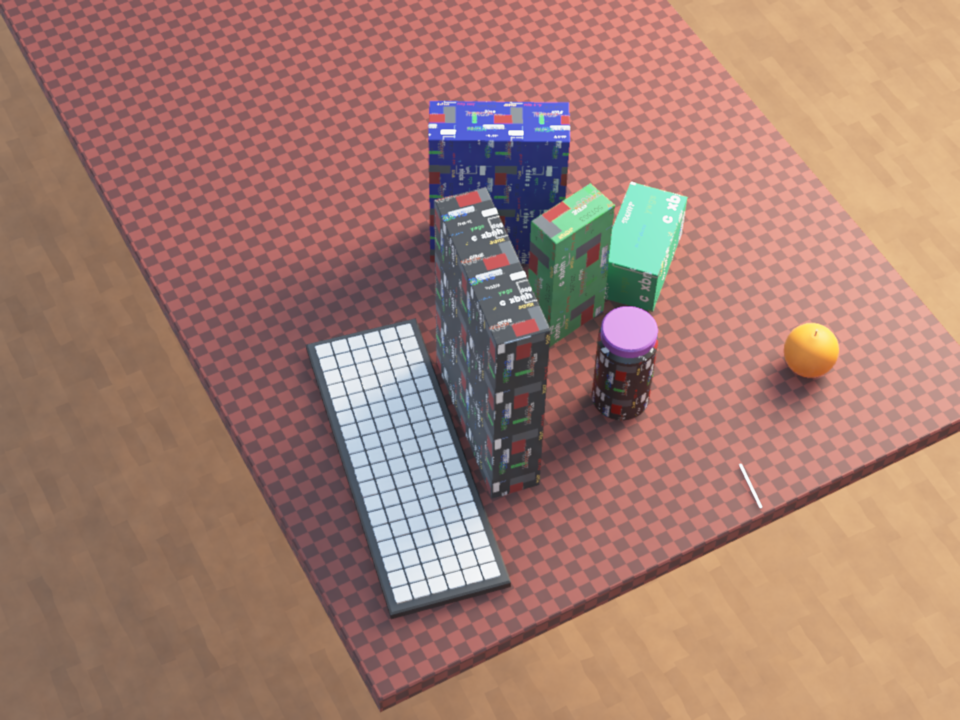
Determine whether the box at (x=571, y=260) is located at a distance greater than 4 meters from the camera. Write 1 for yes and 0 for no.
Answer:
0
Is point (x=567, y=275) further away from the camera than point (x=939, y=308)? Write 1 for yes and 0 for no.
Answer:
0
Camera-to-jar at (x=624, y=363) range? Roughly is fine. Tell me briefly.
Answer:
That's 1.9 meters.
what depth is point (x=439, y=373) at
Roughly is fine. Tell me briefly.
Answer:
Estimated at 2.1 meters.
